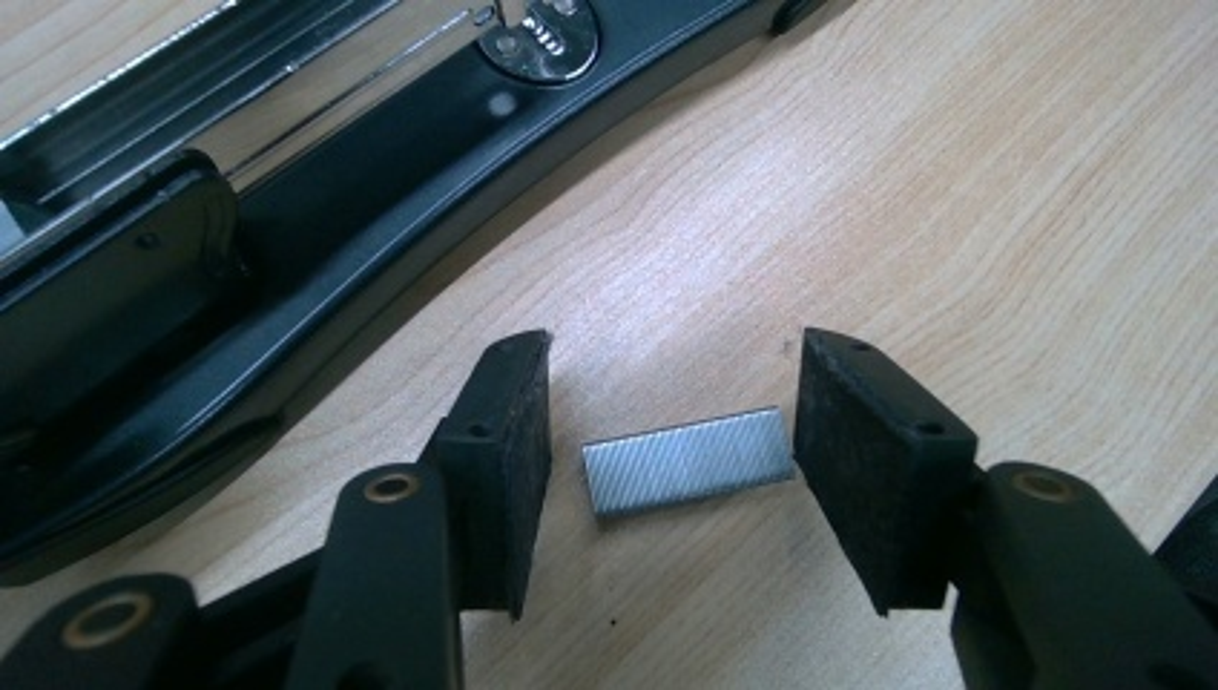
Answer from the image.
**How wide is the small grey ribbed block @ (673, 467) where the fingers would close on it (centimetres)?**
My estimate is 1.3cm.

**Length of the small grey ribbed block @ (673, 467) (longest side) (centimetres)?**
Around 3.7cm long.

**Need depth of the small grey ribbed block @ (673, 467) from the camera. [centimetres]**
About 11.3cm.

